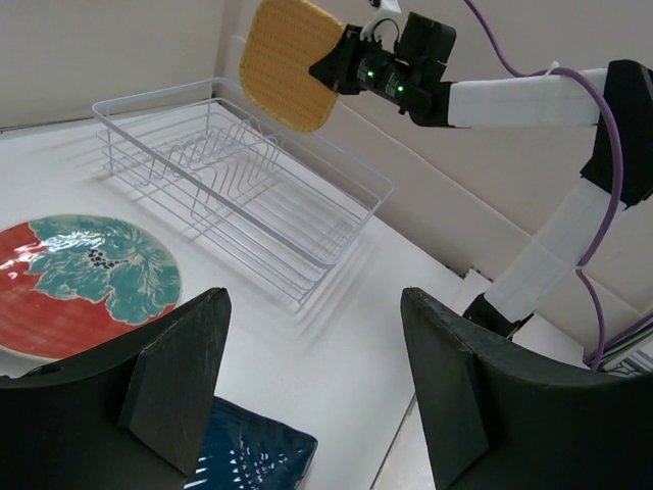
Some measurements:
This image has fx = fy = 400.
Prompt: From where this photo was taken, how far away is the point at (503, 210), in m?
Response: 0.778

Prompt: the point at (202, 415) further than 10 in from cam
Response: nope

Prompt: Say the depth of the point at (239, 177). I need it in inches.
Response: 30.1

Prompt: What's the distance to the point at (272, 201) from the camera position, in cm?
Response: 75.1

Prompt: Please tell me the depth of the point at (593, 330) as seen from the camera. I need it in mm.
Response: 792

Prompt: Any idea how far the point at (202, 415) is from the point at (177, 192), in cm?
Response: 60.1

